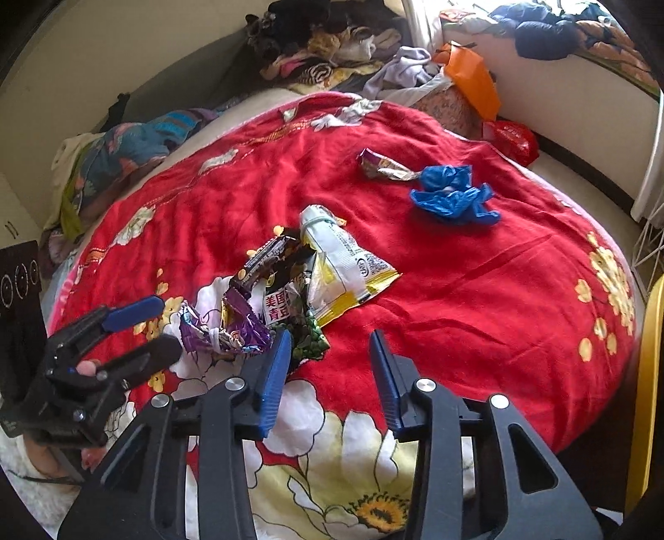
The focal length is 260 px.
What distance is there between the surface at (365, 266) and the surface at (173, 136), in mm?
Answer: 1478 mm
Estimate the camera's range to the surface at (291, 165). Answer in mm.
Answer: 323 mm
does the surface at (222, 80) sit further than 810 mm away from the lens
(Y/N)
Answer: Y
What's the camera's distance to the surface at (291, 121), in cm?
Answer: 47.5 cm
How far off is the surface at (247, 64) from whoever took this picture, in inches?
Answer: 53.4 in
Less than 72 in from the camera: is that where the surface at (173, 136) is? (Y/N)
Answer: Y
